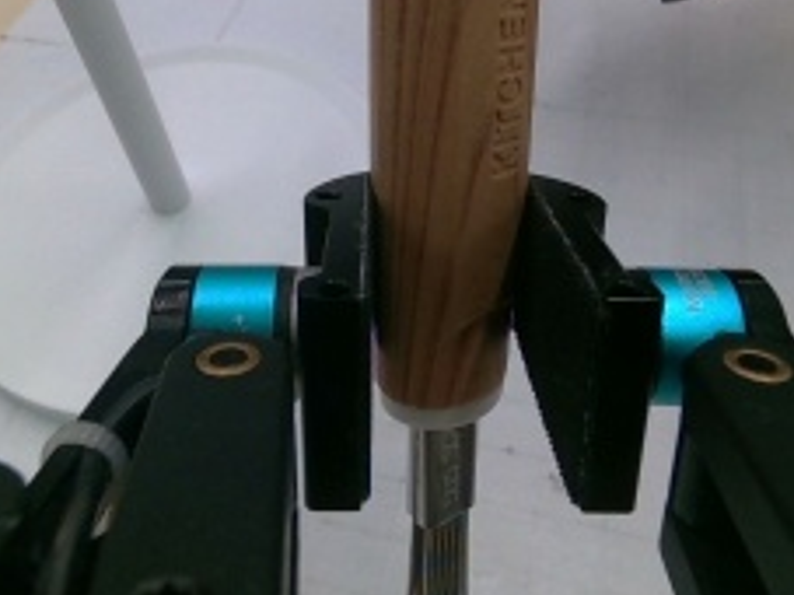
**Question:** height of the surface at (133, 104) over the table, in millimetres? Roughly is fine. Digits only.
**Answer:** 76

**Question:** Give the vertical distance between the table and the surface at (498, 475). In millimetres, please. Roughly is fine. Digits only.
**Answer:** 0

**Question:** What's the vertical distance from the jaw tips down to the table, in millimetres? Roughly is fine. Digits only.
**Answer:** 184

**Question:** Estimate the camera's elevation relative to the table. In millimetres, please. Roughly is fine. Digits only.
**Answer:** 279

